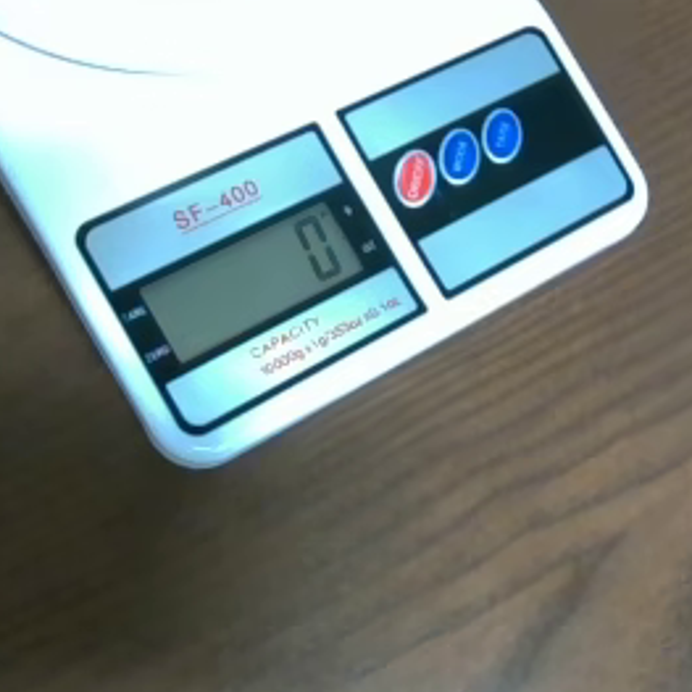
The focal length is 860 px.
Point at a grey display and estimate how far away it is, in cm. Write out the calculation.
Pixel: (293, 259)
Opposite edges: (160, 327), (344, 235)
Size in the image = sqrt((344 - 160)^2 + (327 - 235)^2) = 206 px
Actual size ≈ 5.0 cm
Depth = focal length * actual size / size in the image = 860 * 5.0 / 206 = 20.9 cm
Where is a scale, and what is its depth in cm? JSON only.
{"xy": [298, 138], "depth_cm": 21.1}
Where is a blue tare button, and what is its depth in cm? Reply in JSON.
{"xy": [503, 127], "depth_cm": 22.5}
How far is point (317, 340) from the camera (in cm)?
20.4
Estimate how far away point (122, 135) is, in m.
0.20
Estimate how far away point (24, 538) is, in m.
0.19
